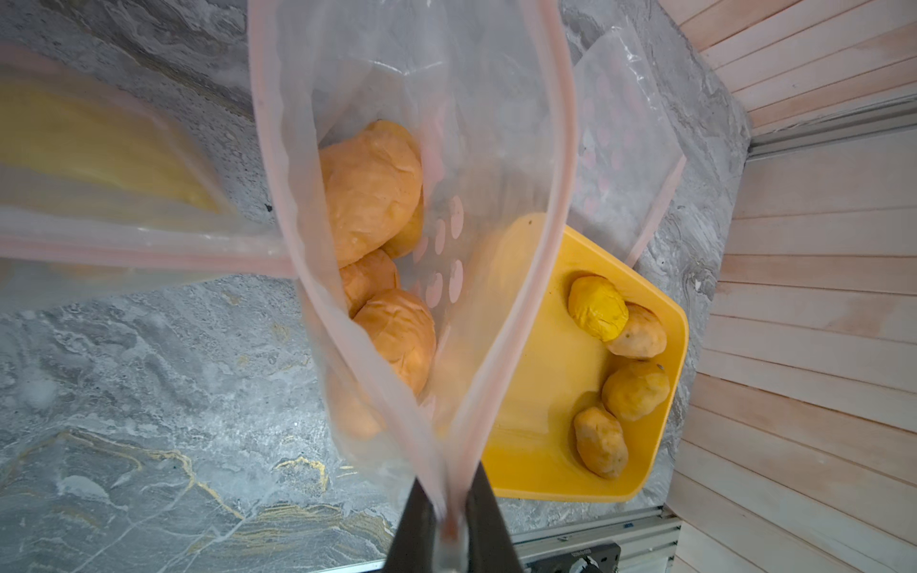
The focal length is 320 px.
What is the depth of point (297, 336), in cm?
26.9
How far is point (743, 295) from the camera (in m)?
0.620
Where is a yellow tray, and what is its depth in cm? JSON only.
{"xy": [533, 464], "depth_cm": 37.9}
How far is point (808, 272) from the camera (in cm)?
55.4
